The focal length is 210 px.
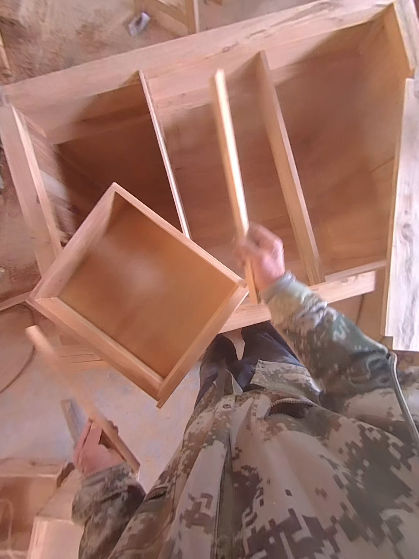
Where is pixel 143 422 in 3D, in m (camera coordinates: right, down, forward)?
(-0.378, 0.823, 1.201)

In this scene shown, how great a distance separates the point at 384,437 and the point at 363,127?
1.160m

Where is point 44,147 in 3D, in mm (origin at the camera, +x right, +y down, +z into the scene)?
(-606, -485, 769)

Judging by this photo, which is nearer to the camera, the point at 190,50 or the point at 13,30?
the point at 190,50

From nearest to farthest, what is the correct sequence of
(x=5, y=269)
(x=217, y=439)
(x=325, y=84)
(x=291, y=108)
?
(x=217, y=439) → (x=325, y=84) → (x=291, y=108) → (x=5, y=269)

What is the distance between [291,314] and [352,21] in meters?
0.931

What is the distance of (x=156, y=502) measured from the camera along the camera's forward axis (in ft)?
0.821

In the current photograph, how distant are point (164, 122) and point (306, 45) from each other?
0.540m

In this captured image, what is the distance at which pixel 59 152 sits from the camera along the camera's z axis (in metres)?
0.841

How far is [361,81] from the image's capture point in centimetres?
79.7

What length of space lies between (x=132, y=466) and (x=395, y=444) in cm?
51.1

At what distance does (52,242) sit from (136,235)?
289mm

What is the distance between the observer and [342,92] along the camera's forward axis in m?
0.868

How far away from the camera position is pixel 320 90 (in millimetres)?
920

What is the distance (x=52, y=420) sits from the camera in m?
1.340

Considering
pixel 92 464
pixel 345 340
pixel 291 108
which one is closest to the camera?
pixel 345 340

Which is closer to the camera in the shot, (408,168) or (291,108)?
(408,168)

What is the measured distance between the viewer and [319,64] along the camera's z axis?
0.849 meters

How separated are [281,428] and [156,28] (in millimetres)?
2047

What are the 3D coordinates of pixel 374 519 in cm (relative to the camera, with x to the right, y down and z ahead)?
(11.5, 16.7, 14.5)

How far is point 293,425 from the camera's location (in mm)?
245

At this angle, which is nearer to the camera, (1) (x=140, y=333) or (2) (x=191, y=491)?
(2) (x=191, y=491)

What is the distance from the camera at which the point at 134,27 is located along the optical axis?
127.0 centimetres
